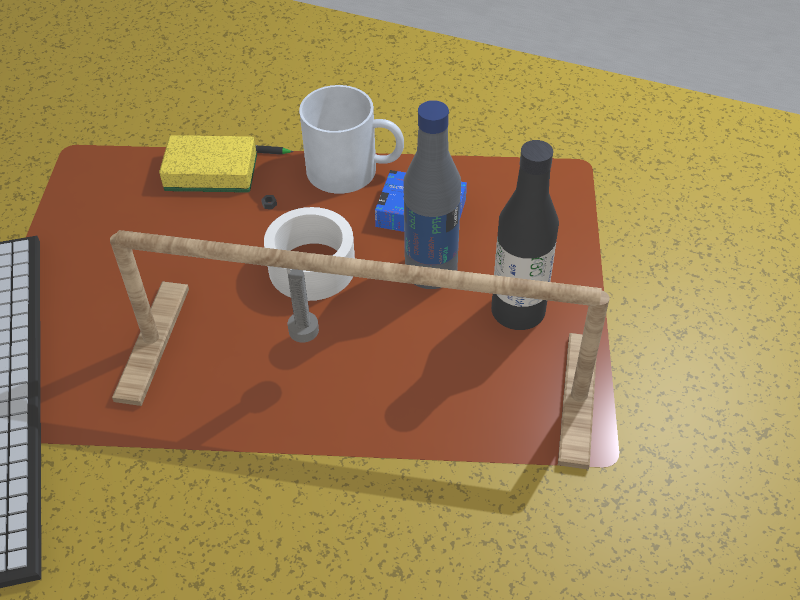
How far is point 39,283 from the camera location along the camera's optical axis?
1.15 metres

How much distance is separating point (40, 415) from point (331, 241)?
0.37 m

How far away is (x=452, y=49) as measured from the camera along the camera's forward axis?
1424 mm

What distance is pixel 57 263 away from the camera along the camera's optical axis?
1.17 m

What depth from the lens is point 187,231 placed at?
3.943ft

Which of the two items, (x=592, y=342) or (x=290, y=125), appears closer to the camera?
(x=592, y=342)

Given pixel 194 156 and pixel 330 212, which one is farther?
pixel 194 156

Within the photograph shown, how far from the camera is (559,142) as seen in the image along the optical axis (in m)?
1.29

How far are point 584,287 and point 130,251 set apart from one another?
0.43 meters

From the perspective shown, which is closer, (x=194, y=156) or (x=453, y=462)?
(x=453, y=462)

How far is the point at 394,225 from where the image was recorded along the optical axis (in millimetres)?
1191

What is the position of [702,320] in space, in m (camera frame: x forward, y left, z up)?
(1.104, -0.330, -0.022)

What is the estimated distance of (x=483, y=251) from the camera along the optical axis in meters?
1.17

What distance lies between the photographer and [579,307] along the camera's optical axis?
111.8cm

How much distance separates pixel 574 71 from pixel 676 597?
75.6 cm

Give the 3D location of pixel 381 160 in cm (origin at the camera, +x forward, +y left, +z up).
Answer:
(124.0, 2.3, 17.1)

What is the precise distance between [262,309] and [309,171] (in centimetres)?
20.9
